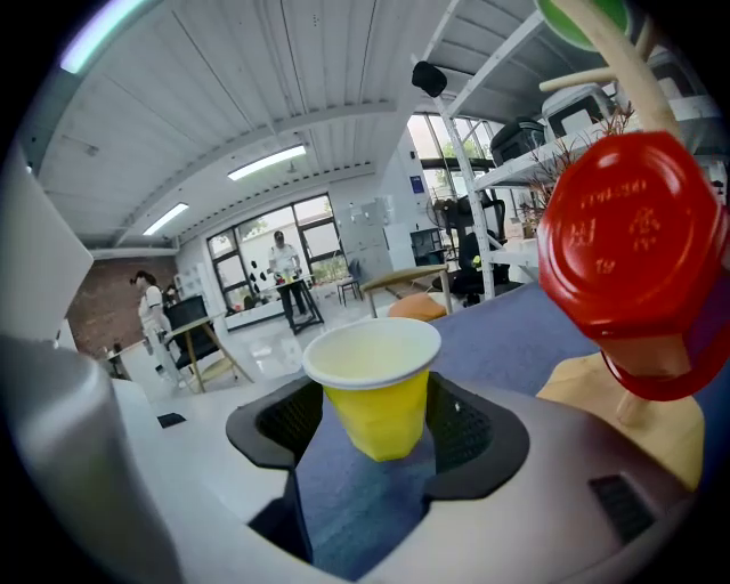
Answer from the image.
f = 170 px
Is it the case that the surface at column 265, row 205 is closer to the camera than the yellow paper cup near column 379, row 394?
no
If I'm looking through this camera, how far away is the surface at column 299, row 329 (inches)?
roughly 96.4 inches
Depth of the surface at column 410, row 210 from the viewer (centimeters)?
roughly 376.6 centimeters
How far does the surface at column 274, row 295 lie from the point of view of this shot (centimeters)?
roughly 392.6 centimeters
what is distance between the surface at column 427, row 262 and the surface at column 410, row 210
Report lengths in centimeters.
roughly 130.2 centimeters
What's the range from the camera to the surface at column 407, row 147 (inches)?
roughly 140.2 inches
